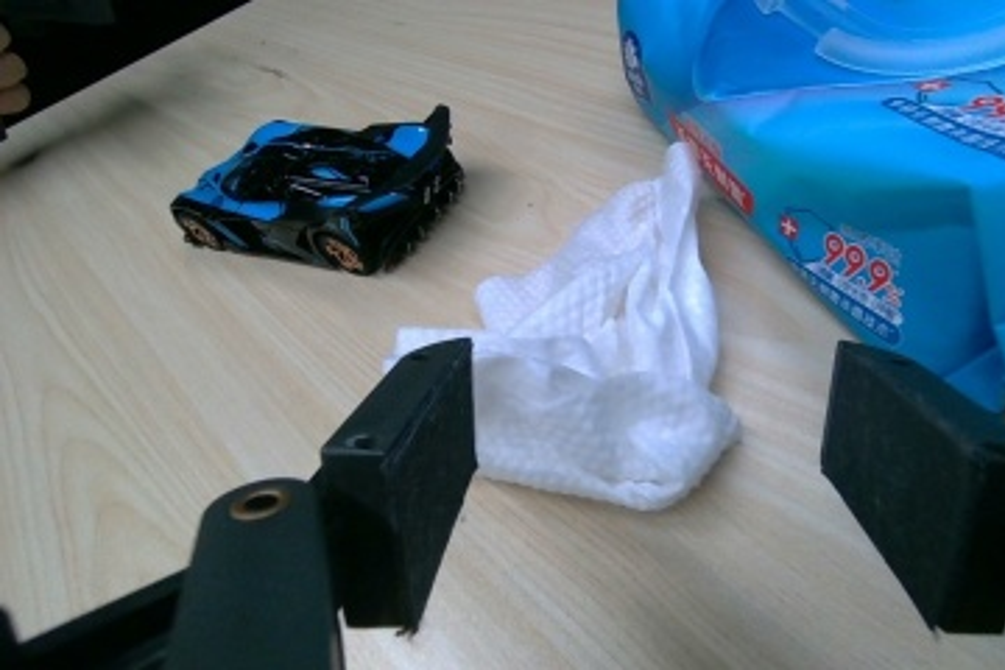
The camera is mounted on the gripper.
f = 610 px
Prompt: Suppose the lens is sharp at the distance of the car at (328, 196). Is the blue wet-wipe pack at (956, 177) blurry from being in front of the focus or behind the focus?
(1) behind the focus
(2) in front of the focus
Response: 2

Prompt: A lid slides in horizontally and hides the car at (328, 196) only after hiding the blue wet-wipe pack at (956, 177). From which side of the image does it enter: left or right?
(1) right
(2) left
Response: 1

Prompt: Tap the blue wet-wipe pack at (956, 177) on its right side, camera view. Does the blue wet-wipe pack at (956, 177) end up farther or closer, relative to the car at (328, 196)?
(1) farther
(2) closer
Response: 2

